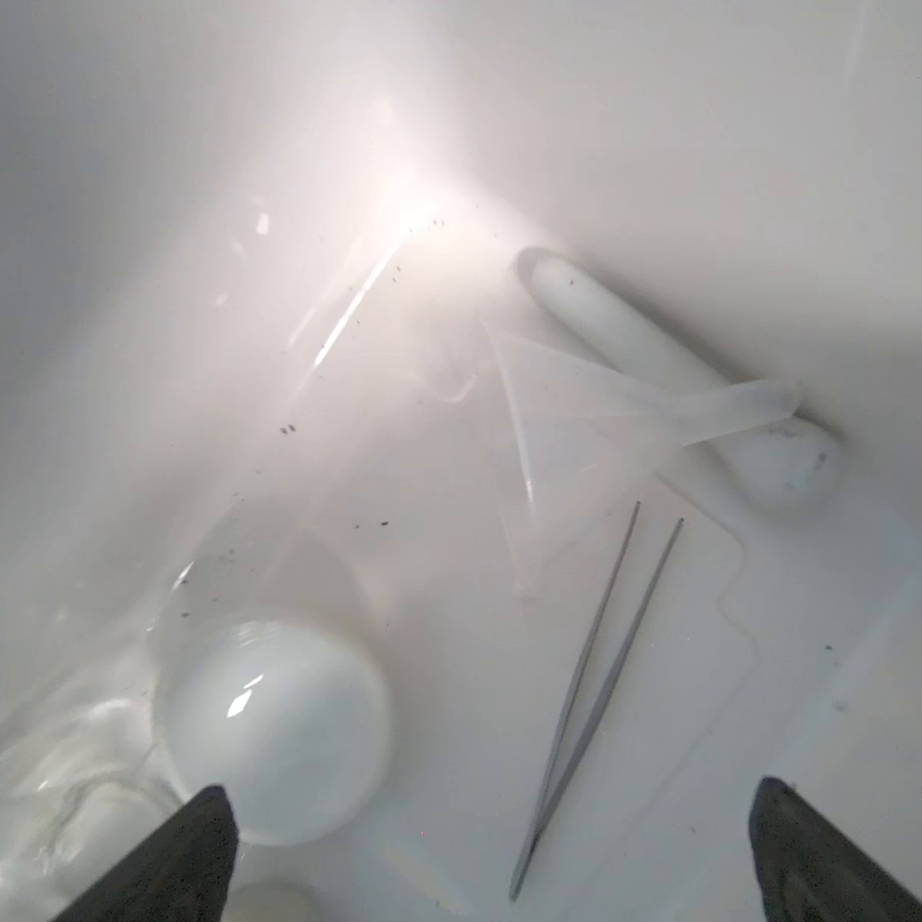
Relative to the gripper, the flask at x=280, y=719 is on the left.
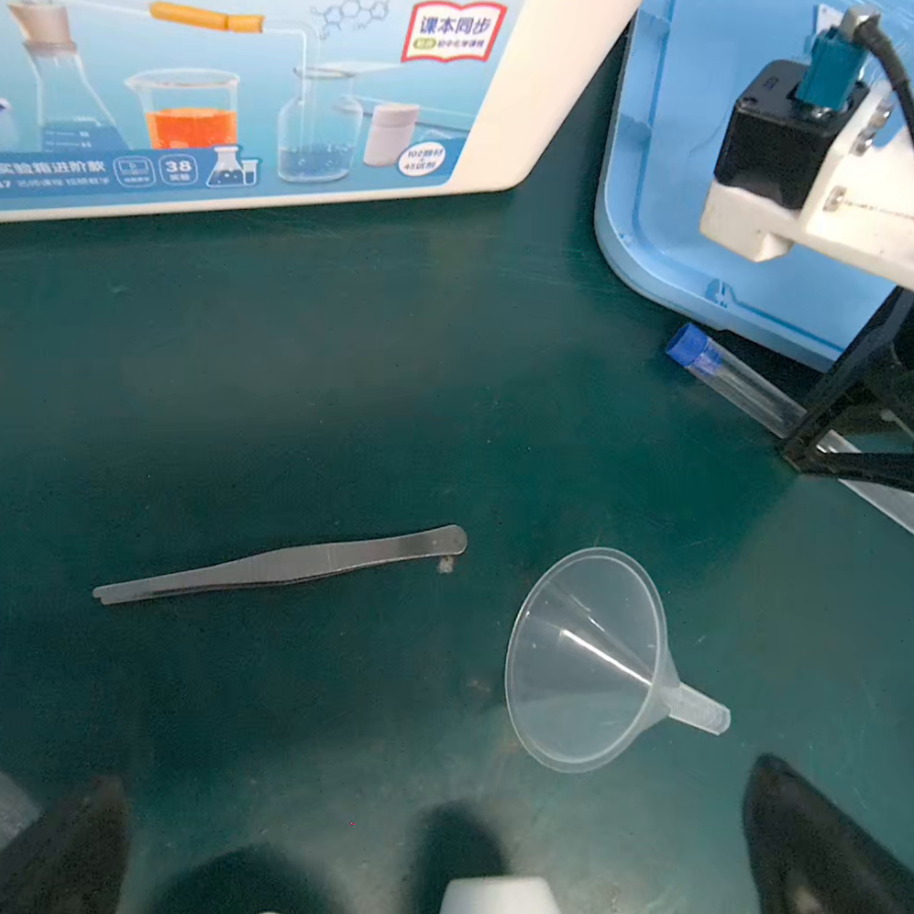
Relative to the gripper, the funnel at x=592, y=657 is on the right.
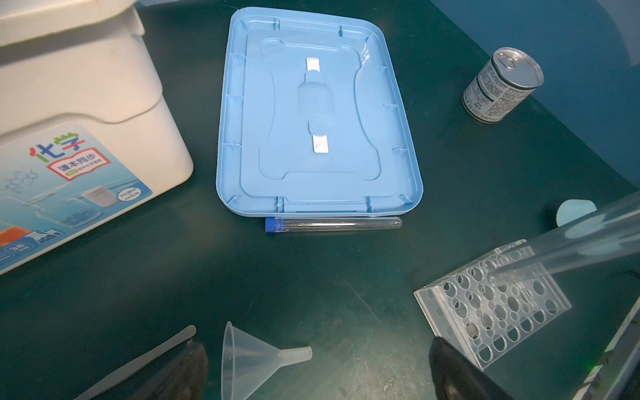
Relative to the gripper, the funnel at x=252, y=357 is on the left.
